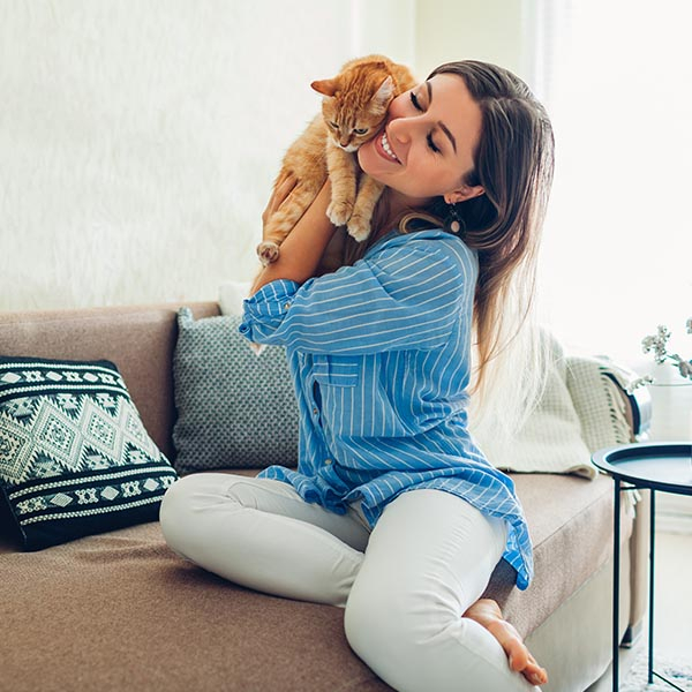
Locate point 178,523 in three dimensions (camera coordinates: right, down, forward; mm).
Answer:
(-250, 263, 1311)

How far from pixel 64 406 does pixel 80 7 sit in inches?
41.9

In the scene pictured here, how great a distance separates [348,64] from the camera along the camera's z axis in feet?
4.88

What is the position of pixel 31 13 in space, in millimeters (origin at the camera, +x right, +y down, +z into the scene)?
(-716, -758, 2008)

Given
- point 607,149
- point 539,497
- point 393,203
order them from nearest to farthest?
point 393,203
point 539,497
point 607,149

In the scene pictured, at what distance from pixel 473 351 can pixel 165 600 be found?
27.5 inches

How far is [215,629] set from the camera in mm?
1117

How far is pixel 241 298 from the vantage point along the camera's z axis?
2.37 metres

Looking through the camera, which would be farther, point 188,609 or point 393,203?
point 393,203

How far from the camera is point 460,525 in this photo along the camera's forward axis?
4.06ft

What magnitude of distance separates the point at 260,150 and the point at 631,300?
149cm

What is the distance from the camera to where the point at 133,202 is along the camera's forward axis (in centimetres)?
235

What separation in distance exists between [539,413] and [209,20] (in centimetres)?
149

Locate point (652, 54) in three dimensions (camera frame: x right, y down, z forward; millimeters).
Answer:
(1125, -1070, 3238)

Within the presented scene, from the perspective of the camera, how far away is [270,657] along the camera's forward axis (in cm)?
105

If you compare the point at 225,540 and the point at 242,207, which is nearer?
the point at 225,540

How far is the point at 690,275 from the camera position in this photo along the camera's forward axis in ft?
10.5

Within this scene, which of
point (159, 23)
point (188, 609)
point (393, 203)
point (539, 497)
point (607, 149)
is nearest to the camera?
point (188, 609)

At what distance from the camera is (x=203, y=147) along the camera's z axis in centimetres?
260

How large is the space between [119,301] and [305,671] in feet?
4.90

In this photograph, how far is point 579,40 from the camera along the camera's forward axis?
3.35 m

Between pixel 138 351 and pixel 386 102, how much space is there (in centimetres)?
95

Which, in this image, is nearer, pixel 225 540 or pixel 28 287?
pixel 225 540
